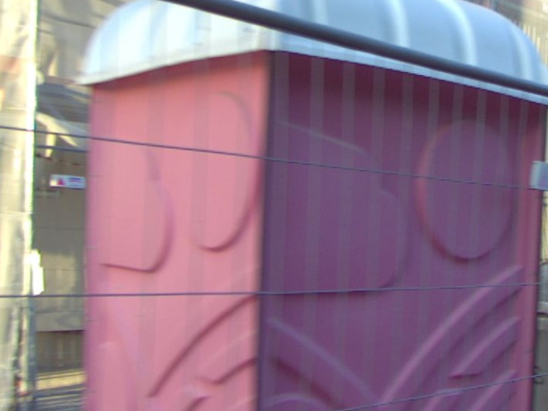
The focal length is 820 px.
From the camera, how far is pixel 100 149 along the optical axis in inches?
120

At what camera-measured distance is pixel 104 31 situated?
9.97ft

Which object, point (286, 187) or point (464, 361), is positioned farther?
point (464, 361)

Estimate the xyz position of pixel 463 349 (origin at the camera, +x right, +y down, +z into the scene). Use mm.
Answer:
(1162, 851, 4920)

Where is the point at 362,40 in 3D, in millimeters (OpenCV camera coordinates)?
(254, -444, 2342)

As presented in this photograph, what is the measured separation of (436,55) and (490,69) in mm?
307

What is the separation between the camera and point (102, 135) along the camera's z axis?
3016 millimetres

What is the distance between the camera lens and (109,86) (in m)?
3.03

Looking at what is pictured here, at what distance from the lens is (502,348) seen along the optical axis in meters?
4.61

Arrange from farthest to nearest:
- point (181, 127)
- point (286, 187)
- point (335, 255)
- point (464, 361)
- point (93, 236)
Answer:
point (464, 361) > point (93, 236) > point (335, 255) > point (286, 187) > point (181, 127)

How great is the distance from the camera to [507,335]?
4470mm

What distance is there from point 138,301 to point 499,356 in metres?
2.66

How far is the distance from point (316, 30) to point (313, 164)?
1.16 ft

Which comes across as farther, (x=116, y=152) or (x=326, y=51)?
(x=116, y=152)

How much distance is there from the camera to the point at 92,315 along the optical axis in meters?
3.01

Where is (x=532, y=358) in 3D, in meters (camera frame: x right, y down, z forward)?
(1.45, 0.83, 4.45)

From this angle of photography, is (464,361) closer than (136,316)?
No

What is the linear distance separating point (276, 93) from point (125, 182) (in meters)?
0.84

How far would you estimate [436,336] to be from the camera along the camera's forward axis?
16.7ft

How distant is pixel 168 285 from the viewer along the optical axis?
5.58ft

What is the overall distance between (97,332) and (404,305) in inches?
47.3

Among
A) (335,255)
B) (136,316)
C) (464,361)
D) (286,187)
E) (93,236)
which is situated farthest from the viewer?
(464,361)

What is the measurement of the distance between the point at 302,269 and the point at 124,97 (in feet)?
3.48
